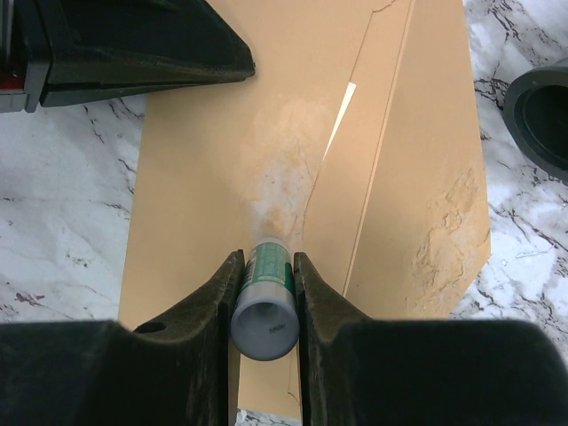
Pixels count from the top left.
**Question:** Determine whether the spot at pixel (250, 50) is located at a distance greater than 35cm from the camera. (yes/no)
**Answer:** No.

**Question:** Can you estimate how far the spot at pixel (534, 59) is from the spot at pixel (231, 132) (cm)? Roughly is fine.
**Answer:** ~14cm.

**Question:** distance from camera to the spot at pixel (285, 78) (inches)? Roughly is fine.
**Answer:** ~6in.

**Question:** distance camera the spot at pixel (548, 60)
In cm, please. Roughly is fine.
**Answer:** ~16cm.

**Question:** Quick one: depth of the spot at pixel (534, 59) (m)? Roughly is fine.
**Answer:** ~0.16m.

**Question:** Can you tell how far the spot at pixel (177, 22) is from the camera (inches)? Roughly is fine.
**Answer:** ~5in.

